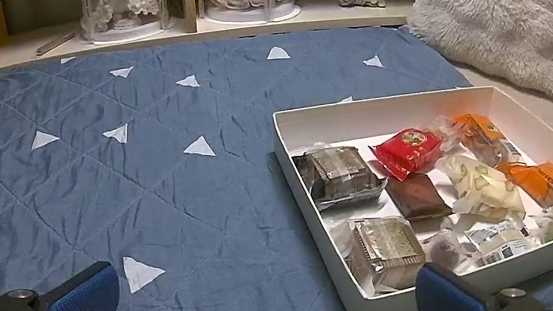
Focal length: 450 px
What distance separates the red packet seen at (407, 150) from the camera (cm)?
approximately 48.3 centimetres
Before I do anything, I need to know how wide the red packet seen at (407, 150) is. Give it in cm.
approximately 5.5 centimetres
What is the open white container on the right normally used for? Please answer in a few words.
Holding and storing items
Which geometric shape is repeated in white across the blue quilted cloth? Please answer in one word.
Triangle
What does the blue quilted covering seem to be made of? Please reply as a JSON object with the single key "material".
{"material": "fabric"}
